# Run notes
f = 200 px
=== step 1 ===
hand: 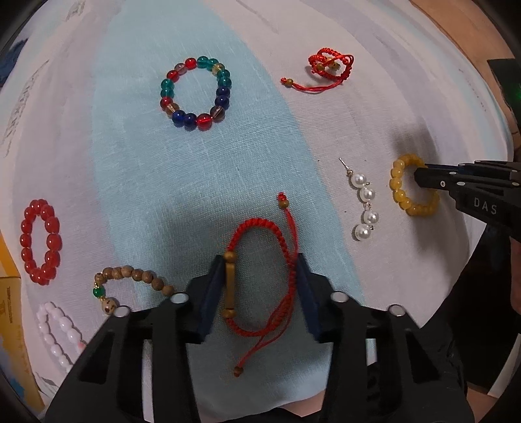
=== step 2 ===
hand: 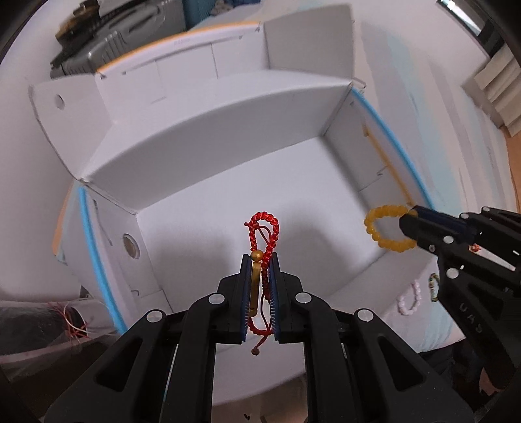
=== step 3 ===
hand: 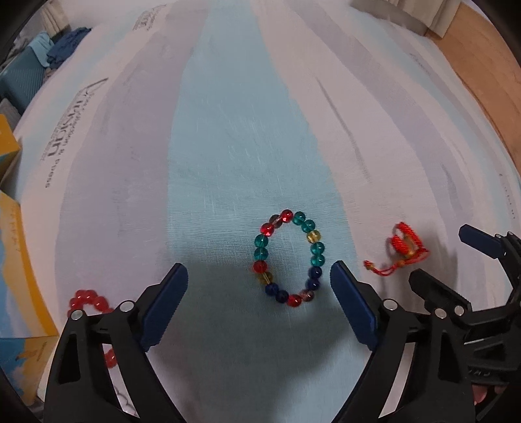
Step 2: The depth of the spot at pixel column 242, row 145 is 238 millimeters.
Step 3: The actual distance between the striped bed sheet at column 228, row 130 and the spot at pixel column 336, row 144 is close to 110 millimeters.
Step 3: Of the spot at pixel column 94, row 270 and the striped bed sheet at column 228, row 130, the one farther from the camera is the striped bed sheet at column 228, row 130.
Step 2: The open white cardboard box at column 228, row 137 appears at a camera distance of 208 millimeters.
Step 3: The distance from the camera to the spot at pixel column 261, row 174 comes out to 168 millimeters.
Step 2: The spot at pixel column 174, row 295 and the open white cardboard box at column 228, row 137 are 205 millimeters apart.
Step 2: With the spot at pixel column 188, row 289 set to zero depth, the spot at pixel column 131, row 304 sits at -89 millimeters.
